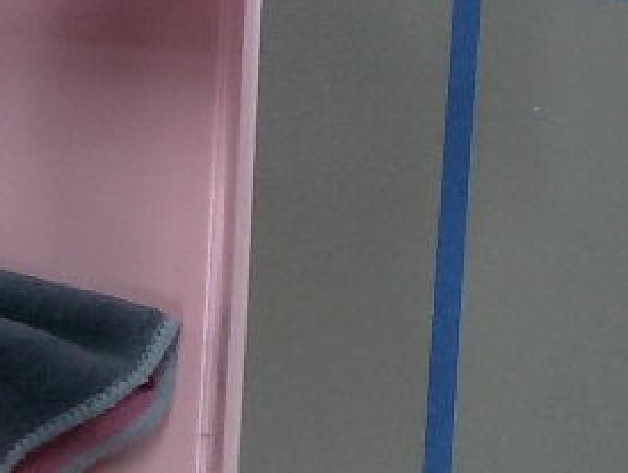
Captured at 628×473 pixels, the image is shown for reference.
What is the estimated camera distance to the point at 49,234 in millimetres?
362

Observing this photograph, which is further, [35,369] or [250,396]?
[250,396]

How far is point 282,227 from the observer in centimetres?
37.0

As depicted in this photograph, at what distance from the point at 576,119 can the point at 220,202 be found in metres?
0.132

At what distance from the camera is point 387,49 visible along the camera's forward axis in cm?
37.5

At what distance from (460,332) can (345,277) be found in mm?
45

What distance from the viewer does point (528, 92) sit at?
37.9 centimetres

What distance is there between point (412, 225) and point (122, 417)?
11.8cm

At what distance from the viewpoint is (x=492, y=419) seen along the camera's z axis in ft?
1.225

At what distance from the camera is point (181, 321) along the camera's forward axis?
14.36 inches

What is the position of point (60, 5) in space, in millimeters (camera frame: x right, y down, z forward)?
(-87, -80, 364)

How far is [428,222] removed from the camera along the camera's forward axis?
37.4 cm

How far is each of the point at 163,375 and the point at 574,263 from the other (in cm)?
15.0

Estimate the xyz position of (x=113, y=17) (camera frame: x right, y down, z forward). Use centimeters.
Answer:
(-7.0, -7.6, 36.5)

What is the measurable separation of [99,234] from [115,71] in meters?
0.056

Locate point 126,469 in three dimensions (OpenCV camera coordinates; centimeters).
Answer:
(-6.3, 7.8, 36.2)

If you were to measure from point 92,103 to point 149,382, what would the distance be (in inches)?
3.81

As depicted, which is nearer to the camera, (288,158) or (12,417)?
(12,417)

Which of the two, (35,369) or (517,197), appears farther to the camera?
(517,197)

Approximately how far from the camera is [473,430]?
373 mm

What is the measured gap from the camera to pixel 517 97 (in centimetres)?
37.8
